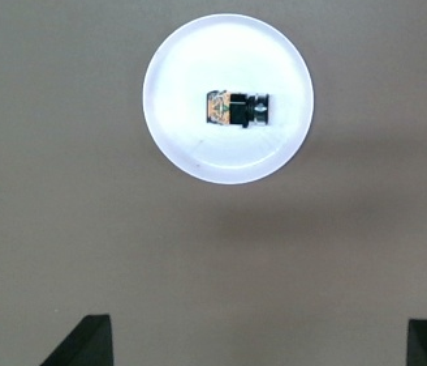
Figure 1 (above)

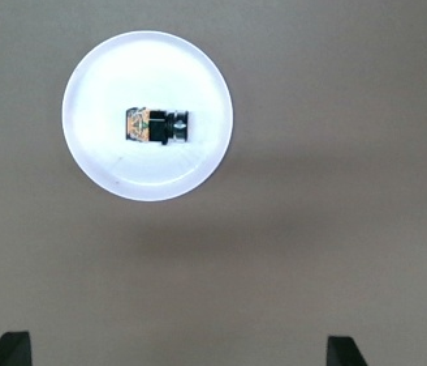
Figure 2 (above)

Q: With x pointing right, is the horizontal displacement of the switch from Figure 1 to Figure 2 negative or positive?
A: Negative
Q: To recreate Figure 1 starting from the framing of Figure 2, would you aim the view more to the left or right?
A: Left
